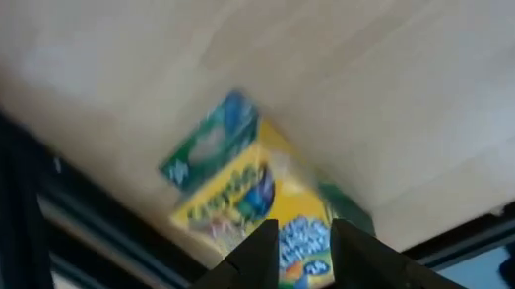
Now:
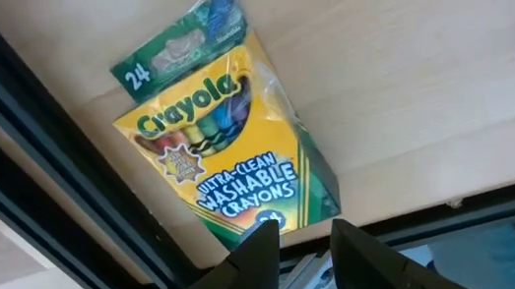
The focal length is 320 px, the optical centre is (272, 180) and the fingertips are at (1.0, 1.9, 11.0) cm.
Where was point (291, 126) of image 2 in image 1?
[314, 190]
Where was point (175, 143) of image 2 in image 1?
[220, 223]
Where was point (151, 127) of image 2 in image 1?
[198, 215]
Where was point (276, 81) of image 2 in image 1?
[291, 160]
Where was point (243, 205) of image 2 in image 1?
[289, 261]
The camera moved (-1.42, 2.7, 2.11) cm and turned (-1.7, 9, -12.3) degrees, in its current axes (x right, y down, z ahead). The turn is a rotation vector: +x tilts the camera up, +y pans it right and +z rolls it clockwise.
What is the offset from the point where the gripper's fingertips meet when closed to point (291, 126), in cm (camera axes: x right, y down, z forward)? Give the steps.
Match in image 1: (314, 190)
Lens distortion: small
Without the rotation = (314, 190) rotated by (1.7, -9, 12.3) degrees = (262, 184)
Parallax in y = 184 − 126 = 58 px
Pixels from centre = 184 − 180 = 4 px
Depth = (focal length × move down − pixels from centre × move ahead) ÷ parallax = (320 × 2.7 − 4 × 2.11) ÷ 58 = (864 − 8.44) ÷ 58 = 855.56 ÷ 58 = 14.8 cm
Right of the camera = (x − centre x) × depth ÷ focal length = (291 − 272) × 14.8 ÷ 320 = 0.9 cm
Down from the camera = (y − centre y) × depth ÷ focal length = (126 − 180) × 14.8 ÷ 320 = -2.5 cm
From the fingertips = (right, down, depth) − fingertips = (0.9, -2.5, 14.8) − (1.0, 1.9, 11.0) = (-0.1, -4.4, 3.8) cm
Between the fingers? no
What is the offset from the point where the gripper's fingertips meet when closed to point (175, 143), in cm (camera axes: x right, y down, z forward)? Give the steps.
Match in image 1: (220, 223)
Lens distortion: small
Without the rotation = (220, 223) rotated by (1.7, -9, 12.3) degrees = (160, 197)
Parallax in y = 197 − 143 = 54 px
Pixels from centre = 197 − 180 = 17 px
Depth = (focal length × move down − pixels from centre × move ahead) ÷ parallax = (320 × 2.7 − 17 × 2.11) ÷ 54 = (864 − 35.87) ÷ 54 = 828.13 ÷ 54 = 15.3 cm
Right of the camera = (x − centre x) × depth ÷ focal length = (175 − 272) × 15.3 ÷ 320 = -4.6 cm
Down from the camera = (y − centre y) × depth ÷ focal length = (143 − 180) × 15.3 ÷ 320 = -1.8 cm
From the fingertips = (right, down, depth) − fingertips = (-4.6, -1.8, 15.3) − (1.0, 1.9, 11.0) = (-5.6, -3.7, 4.3) cm
Between the fingers? no
